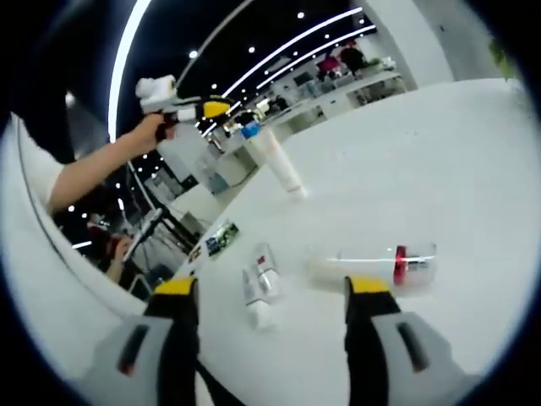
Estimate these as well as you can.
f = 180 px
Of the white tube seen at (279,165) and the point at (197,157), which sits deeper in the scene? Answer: the point at (197,157)
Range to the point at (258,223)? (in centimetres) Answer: around 45.4 cm
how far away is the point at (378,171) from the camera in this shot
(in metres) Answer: around 0.320 m
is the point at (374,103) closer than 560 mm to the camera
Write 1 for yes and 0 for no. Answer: 0
